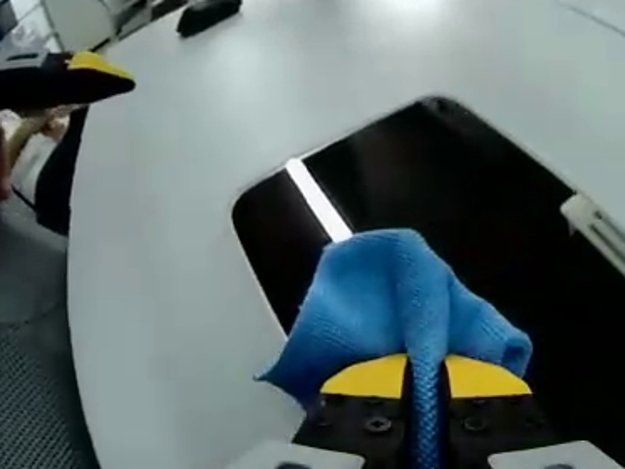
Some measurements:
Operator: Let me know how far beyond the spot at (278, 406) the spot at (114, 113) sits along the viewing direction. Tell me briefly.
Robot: The spot at (114, 113) is 19.6 cm farther back.
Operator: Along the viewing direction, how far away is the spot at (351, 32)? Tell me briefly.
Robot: It's 30.2 cm away.
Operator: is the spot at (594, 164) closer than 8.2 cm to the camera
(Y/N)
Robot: N
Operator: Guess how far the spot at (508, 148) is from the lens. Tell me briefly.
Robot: Its depth is about 17.2 cm.
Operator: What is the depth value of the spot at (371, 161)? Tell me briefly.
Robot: Depth: 19.2 cm.
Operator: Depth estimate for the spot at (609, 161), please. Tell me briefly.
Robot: Depth: 15.4 cm.
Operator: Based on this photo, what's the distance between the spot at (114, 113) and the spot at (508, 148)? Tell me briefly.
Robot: roughly 38.1 cm
